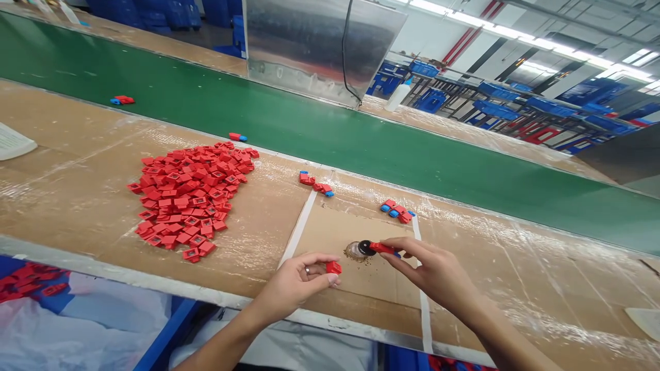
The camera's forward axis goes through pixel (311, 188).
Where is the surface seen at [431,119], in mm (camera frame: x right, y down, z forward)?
(758, -577, 1038)

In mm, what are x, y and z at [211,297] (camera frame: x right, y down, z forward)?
(-145, 209, 239)

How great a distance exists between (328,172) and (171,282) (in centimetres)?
42.2

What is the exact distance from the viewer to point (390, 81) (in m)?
3.734

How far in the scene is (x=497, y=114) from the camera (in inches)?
107.37

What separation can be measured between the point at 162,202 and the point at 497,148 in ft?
5.043

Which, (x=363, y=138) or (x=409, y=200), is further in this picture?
(x=363, y=138)

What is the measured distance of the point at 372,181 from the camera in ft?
1.604

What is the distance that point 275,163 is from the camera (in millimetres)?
449

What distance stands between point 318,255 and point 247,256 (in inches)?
4.93

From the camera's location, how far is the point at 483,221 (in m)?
0.482

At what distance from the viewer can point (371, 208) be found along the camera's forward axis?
1.356 ft

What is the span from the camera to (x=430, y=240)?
1.276 ft

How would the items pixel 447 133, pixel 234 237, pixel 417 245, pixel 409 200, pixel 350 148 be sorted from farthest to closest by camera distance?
pixel 447 133 → pixel 350 148 → pixel 409 200 → pixel 234 237 → pixel 417 245

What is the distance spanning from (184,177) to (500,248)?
0.773 meters

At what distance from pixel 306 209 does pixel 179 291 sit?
26.0 cm

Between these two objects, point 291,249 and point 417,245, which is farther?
point 291,249

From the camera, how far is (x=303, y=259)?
24.9 cm

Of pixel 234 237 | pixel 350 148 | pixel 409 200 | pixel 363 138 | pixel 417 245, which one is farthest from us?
pixel 363 138

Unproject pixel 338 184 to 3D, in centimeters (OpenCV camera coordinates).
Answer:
(7.2, -1.4, 44.3)

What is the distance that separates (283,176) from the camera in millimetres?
420

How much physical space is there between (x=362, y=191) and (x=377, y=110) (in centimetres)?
80.9

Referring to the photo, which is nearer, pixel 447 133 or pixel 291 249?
pixel 291 249
